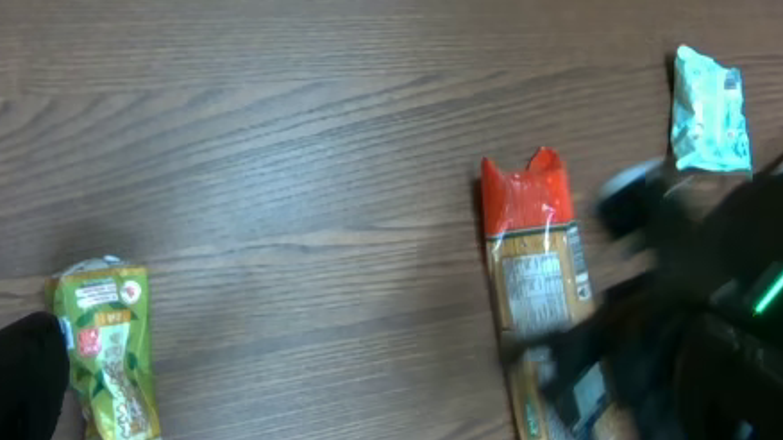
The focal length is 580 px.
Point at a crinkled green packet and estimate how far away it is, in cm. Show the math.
Position in the image: (710, 129)
Opposite edges: (710, 58), (710, 170)
Apparent size = 170 - 58 = 112 px
True size ≈ 11.6 cm
Depth = focal length · true size / apparent size = 580 · 11.6 / 112 = 60.1 cm
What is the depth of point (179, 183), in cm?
42.8
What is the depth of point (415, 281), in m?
0.47
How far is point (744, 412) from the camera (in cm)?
7.2
